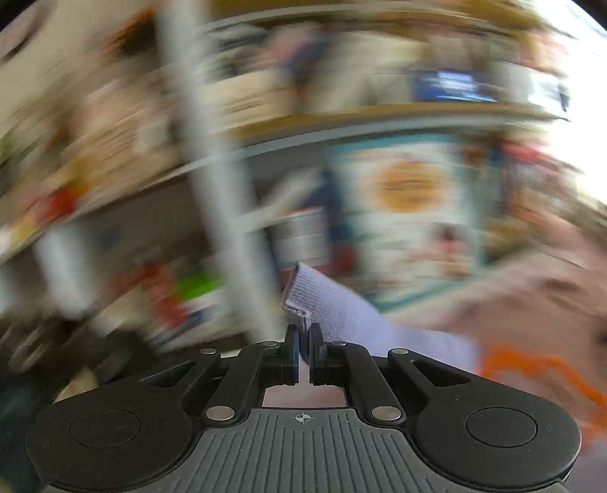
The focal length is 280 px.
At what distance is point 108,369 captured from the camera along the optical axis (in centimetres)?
31.4

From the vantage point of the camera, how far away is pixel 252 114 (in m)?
0.36

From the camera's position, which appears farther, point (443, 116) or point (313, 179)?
point (443, 116)

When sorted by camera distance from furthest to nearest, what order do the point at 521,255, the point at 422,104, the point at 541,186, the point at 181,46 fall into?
the point at 541,186 > the point at 521,255 > the point at 422,104 > the point at 181,46

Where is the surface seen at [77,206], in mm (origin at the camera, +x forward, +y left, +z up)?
(380, 408, 100)

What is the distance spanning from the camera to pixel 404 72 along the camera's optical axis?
419 millimetres

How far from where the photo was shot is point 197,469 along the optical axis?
4.0cm

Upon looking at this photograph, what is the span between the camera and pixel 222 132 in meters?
0.35

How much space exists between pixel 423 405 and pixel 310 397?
264 mm

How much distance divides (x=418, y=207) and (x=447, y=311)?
0.18 meters

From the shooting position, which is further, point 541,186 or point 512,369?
point 541,186

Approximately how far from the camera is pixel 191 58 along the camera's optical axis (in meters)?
0.30

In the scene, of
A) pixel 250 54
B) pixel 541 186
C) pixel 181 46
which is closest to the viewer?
pixel 181 46

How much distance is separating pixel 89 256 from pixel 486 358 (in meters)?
0.78

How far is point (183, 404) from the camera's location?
6.1cm

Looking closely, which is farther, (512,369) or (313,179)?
(313,179)

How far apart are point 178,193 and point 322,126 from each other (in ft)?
1.26

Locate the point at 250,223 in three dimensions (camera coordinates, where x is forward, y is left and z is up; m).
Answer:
(0.391, 0.075, 0.054)

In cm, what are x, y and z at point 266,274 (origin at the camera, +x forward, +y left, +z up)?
(41.6, 5.6, -1.9)

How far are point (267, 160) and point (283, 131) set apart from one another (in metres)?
0.12

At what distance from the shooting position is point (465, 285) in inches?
17.21

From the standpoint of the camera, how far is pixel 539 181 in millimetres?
531

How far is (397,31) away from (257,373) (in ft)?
2.02
